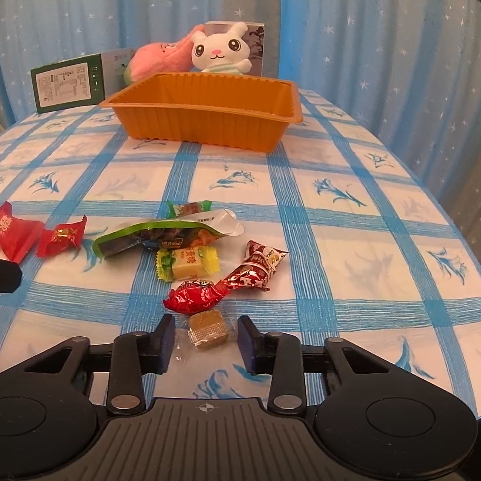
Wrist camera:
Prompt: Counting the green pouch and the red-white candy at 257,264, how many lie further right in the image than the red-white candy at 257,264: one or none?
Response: none

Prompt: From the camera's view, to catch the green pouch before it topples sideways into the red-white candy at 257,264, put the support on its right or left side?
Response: right

